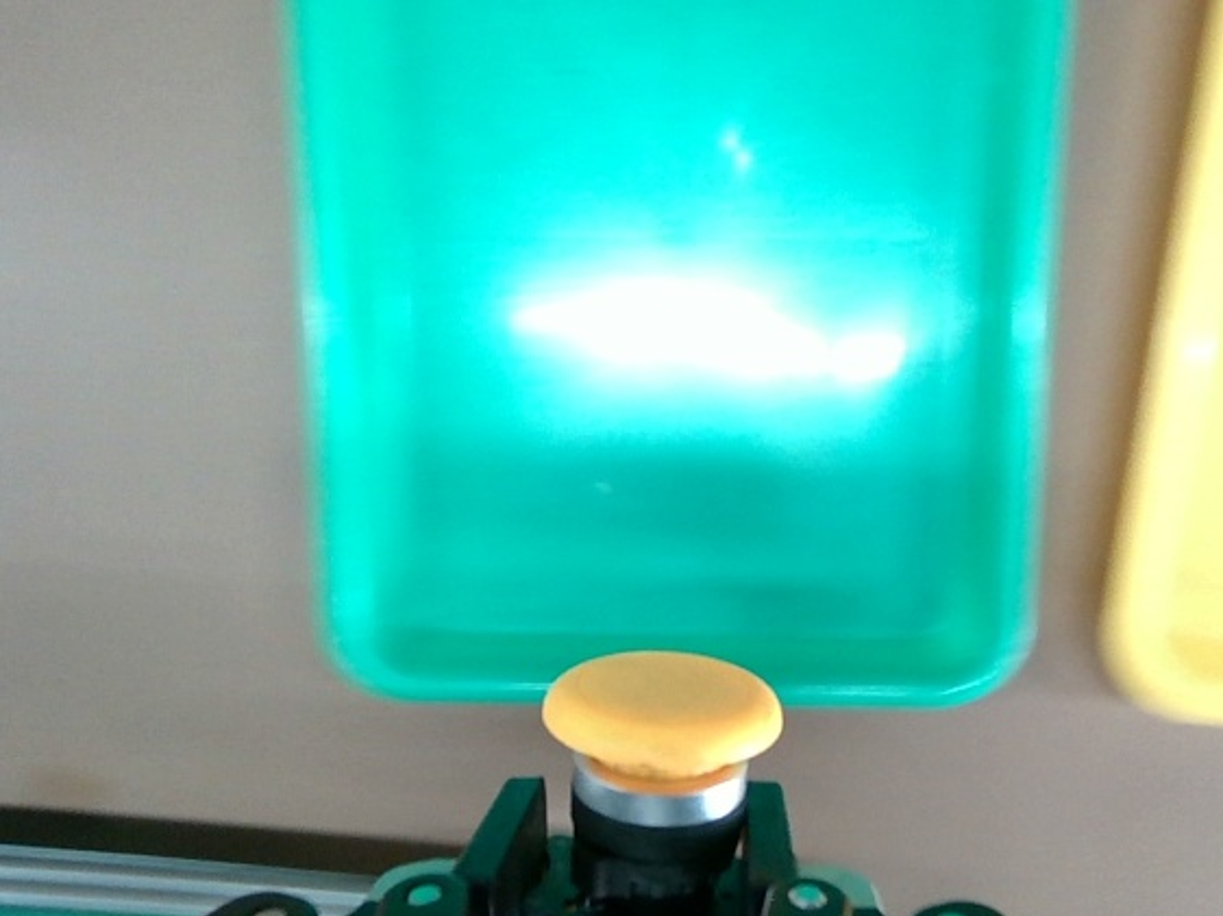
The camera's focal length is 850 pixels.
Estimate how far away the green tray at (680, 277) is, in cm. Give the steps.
True size ~ 25.4 cm
Opposite edges: (310, 352), (1045, 352)
Apparent size = 1045 - 310 = 735 px
Distance = focal length * true size / apparent size = 850 * 25.4 / 735 = 29.4 cm
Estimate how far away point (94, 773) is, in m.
0.341
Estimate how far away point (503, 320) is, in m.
0.311
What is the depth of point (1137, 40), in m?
0.294
